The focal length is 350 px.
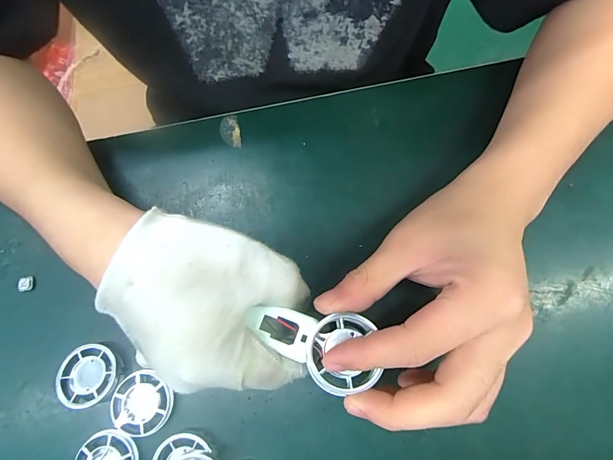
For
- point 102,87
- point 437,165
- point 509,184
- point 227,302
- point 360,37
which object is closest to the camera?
point 227,302

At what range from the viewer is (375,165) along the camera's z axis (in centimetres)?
27.9

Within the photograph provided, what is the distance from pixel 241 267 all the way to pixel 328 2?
0.798ft

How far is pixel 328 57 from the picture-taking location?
0.332 meters

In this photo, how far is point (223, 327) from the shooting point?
162 millimetres

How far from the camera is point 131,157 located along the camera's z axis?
290 mm

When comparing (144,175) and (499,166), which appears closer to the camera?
(499,166)

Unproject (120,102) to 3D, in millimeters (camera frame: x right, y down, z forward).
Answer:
(-404, -277, 758)

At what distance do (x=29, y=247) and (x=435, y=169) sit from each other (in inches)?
12.71

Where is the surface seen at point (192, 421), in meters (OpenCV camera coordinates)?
(-0.076, 0.128, 0.233)

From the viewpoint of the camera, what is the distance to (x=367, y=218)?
268 mm

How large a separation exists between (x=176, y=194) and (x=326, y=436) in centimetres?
20.7

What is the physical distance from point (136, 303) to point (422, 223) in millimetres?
150

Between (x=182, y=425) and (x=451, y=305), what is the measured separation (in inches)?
7.54

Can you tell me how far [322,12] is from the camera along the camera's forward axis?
0.296 m

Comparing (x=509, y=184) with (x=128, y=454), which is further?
(x=128, y=454)

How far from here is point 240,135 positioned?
0.290 metres

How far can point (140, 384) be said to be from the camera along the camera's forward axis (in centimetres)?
23.0

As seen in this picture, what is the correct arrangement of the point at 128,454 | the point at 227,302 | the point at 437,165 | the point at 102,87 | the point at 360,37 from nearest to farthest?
the point at 227,302
the point at 128,454
the point at 437,165
the point at 360,37
the point at 102,87

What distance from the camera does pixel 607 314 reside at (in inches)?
10.00

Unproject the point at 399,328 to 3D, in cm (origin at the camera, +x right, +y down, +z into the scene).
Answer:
(4.3, 4.5, 16.0)

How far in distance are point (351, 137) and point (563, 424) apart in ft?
0.818

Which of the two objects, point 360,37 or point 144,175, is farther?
point 360,37
